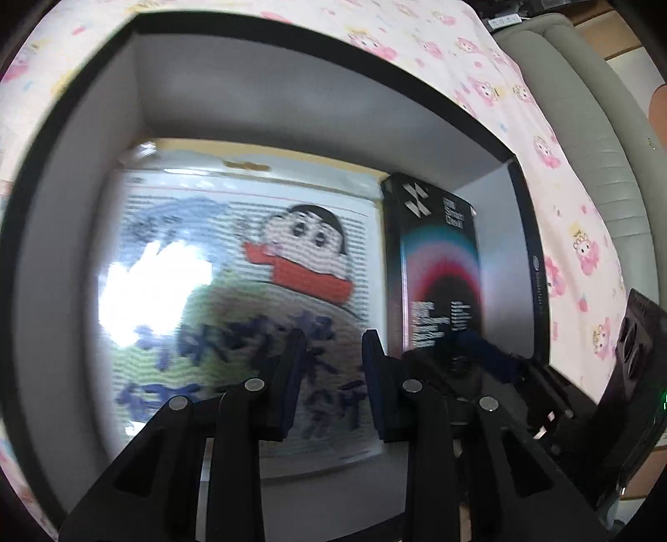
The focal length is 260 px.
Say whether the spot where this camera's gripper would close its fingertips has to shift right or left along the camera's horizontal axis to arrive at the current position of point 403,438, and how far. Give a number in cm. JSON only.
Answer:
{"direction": "right", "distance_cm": 2.2}

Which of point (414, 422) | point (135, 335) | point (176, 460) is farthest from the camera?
point (135, 335)

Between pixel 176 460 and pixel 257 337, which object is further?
pixel 257 337

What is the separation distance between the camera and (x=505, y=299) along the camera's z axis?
17.3 cm

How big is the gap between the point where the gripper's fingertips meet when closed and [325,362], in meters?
0.034

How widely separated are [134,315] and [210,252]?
61 mm

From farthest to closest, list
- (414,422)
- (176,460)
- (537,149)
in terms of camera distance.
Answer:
(537,149) → (414,422) → (176,460)

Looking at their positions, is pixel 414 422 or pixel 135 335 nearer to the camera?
pixel 414 422

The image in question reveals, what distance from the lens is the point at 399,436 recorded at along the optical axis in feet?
0.216

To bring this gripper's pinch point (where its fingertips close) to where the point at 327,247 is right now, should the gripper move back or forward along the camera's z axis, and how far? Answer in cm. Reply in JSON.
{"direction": "forward", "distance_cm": 3.7}

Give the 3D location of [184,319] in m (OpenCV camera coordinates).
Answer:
(-0.083, 0.026, 0.127)

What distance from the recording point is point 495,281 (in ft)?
0.601

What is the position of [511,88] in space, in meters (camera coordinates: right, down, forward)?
(0.440, -0.453, 0.387)

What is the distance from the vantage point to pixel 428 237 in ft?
0.589

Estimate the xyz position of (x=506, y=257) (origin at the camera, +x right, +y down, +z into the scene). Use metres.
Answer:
(0.140, -0.013, 0.173)

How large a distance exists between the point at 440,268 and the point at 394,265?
3.8 cm

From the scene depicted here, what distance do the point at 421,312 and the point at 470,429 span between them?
0.108 m

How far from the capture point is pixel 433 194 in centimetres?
18.9

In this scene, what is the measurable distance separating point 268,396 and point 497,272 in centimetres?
19.4

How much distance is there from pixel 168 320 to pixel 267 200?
95 mm

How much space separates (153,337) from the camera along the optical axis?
11.7 cm

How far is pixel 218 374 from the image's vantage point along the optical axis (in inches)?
5.09

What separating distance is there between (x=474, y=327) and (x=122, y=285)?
25.1 centimetres

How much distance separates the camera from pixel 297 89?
117 mm

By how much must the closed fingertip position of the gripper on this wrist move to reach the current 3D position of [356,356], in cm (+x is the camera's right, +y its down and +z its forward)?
(1.6, 2.1, 3.5)

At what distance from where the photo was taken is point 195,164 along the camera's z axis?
0.138 m
